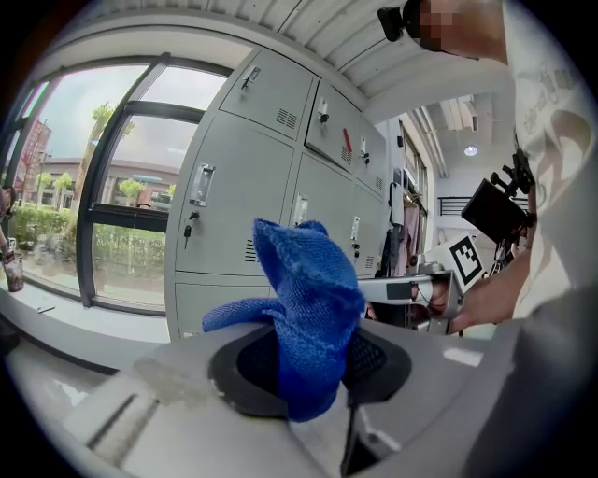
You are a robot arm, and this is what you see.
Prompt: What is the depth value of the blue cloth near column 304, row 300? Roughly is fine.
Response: The blue cloth near column 304, row 300 sits about 7 centimeters away.

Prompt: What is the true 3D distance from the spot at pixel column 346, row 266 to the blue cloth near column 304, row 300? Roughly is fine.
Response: I get 3 centimeters.

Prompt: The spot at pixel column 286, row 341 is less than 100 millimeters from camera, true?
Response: Yes.

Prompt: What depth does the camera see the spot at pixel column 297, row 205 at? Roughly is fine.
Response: Estimated at 44 centimeters.

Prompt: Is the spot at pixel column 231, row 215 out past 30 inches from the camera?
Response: No.

